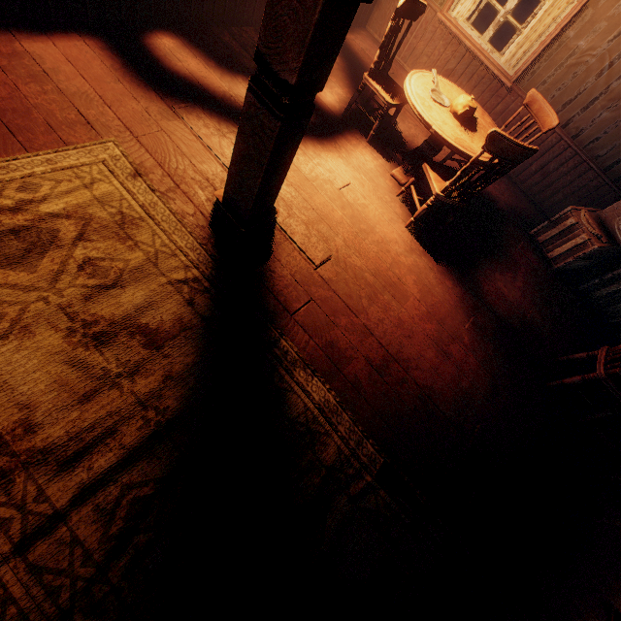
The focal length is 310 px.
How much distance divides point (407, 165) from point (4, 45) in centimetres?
396

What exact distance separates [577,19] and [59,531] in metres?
7.14

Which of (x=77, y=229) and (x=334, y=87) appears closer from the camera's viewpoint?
(x=77, y=229)

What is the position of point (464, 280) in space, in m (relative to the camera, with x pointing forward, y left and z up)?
(3.53, -1.75, 0.34)

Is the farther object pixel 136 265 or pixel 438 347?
pixel 438 347

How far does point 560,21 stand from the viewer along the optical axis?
13.4 ft

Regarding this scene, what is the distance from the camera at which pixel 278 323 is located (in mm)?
2367

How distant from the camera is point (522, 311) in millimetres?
3754

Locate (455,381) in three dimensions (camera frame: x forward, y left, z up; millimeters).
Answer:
(2840, -1327, -652)

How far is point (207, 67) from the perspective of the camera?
3.32m

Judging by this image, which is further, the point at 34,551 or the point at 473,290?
the point at 473,290

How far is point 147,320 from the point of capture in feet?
6.43

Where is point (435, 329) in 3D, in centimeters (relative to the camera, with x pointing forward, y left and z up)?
(302, -121, -18)

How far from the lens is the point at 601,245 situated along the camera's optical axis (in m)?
4.01

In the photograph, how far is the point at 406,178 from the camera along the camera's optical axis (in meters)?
3.87

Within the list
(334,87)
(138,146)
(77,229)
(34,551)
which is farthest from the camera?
(334,87)

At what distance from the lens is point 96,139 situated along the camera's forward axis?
2410 mm

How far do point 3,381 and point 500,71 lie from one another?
6712 millimetres

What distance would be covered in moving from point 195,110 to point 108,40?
101 cm

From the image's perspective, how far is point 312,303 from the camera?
257 centimetres

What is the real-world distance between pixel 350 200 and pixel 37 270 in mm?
2714

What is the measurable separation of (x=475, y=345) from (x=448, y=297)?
563 millimetres

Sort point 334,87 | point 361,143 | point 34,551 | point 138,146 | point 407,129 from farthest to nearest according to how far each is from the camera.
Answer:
point 407,129 → point 334,87 → point 361,143 → point 138,146 → point 34,551
